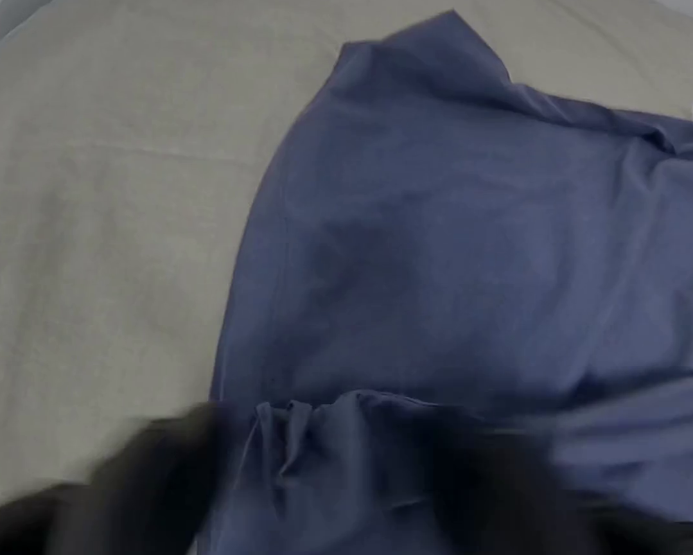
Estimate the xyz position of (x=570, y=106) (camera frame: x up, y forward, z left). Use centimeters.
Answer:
(10.3, 18.5, -14.2)

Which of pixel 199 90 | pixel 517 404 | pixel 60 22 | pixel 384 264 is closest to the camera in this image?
pixel 517 404

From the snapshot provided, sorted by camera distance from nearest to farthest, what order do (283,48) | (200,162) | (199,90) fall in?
(200,162) → (199,90) → (283,48)

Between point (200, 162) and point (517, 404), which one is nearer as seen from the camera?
point (517, 404)

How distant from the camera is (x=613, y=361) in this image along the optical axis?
0.124 metres

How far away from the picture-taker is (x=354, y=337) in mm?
135

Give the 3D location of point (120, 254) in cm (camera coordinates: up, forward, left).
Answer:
(0.9, 15.3, 10.8)

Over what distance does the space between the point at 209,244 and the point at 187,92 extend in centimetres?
12.9

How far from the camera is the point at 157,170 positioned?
0.176 meters

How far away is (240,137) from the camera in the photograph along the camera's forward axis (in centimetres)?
18.6

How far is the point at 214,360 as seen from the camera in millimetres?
133

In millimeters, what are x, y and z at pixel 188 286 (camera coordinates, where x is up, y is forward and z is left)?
(-5, 147, 67)

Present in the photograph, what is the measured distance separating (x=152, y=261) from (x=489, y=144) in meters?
0.175

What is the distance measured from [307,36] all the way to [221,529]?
0.304 metres

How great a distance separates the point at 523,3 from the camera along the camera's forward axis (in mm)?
304

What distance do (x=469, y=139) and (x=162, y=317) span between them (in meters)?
0.169

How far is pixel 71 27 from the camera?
1.004 feet

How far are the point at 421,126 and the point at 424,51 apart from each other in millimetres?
41

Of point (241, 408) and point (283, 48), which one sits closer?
point (241, 408)

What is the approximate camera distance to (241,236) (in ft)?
0.517

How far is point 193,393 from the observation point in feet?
0.417

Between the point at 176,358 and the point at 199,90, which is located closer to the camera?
the point at 176,358

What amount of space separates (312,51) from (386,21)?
0.082 meters
